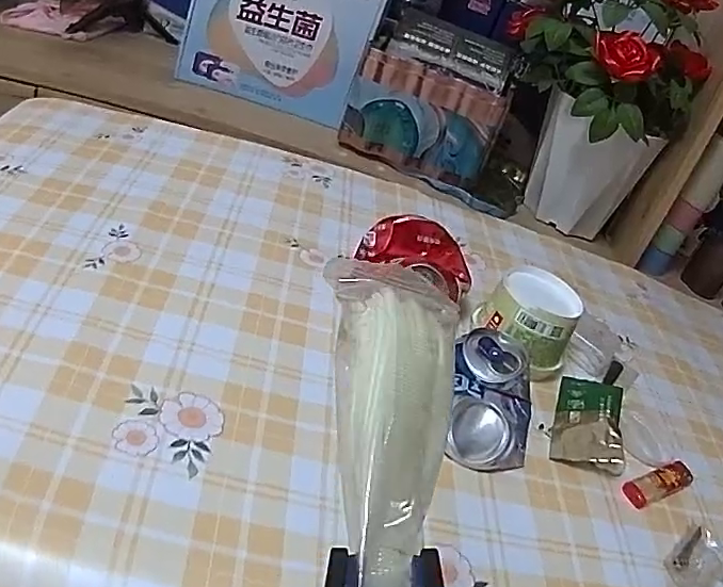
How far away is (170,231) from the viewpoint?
1.760 feet

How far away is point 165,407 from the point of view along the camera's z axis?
0.38 m

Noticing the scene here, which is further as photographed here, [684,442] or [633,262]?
[633,262]

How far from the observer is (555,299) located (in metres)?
0.52

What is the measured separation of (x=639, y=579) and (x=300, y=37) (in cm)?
79.9

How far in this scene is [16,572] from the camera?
0.27m

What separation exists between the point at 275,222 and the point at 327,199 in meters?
0.09

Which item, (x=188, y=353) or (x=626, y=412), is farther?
(x=626, y=412)

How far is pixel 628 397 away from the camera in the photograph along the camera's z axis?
1.845 ft

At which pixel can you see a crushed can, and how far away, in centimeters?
[492,403], 46.2 centimeters

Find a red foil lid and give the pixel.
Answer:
(417, 248)

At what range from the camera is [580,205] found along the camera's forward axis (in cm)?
87.9

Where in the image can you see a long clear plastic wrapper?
[390,413]

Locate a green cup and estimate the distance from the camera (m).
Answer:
(534, 318), 0.501 m

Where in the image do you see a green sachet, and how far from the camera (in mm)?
(588, 419), 474 mm

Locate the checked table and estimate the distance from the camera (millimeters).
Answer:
(44, 349), 383 millimeters

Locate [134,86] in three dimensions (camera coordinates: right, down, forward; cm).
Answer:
(-32.6, -30.9, 88.6)

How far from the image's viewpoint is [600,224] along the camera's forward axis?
36.00 inches

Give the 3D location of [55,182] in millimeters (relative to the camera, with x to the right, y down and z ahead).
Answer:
(-275, -108, 548)

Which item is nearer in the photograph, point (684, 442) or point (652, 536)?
point (652, 536)

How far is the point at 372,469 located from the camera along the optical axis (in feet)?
0.42

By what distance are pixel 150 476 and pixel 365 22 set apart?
719mm

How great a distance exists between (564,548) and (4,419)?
35.4cm
